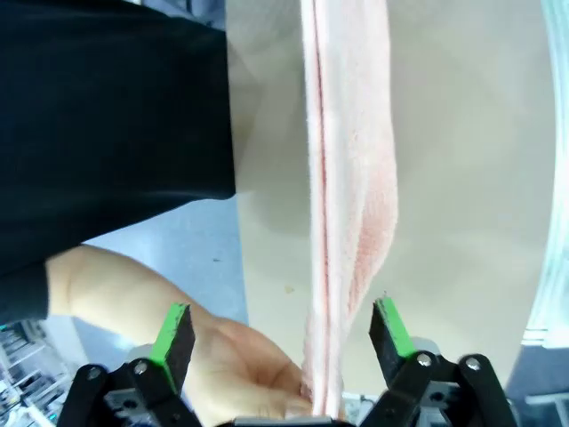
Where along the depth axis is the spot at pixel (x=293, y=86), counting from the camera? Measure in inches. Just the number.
21.4

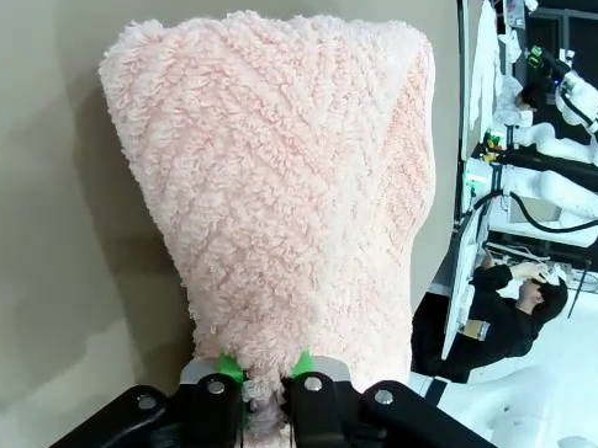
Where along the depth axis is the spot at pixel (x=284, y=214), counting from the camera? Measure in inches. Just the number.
4.6

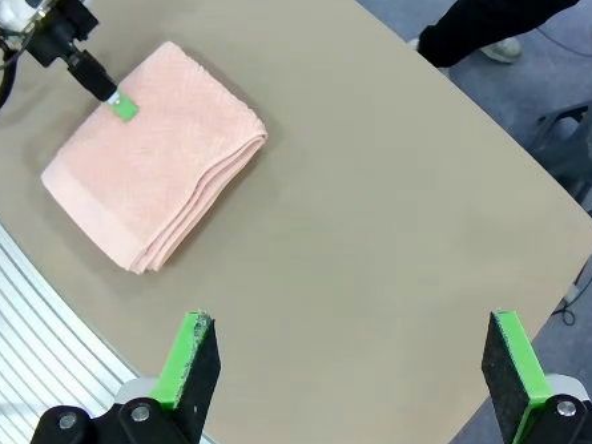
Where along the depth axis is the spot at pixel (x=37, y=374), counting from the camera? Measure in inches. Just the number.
29.7

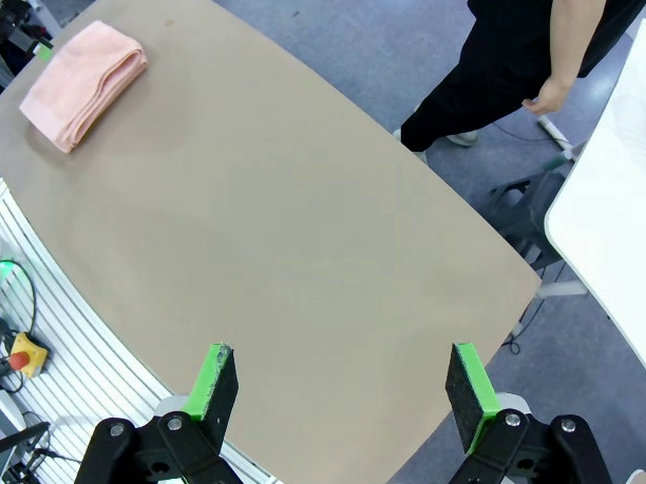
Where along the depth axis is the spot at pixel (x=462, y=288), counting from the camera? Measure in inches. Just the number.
25.9

